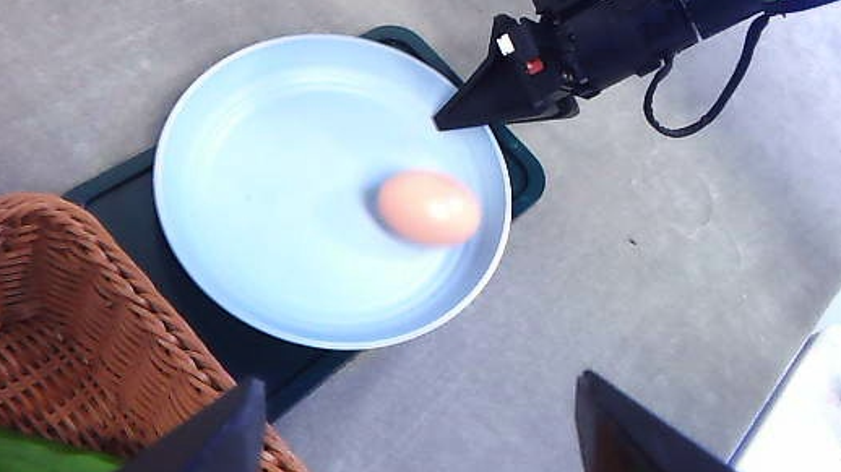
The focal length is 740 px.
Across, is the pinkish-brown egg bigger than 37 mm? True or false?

true

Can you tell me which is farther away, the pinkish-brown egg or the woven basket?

pinkish-brown egg

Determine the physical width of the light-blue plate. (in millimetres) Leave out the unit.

205

